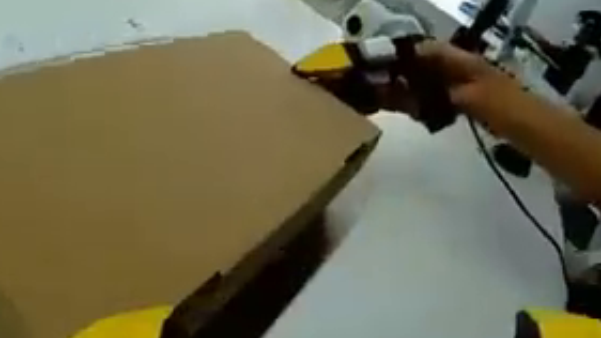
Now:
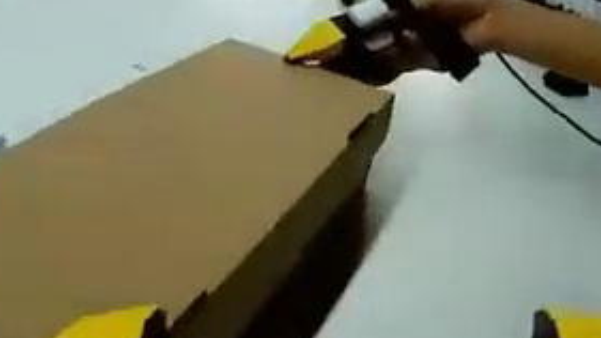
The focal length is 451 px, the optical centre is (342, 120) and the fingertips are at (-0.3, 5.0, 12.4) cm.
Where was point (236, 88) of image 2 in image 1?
[244, 83]
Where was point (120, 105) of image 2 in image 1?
[131, 65]
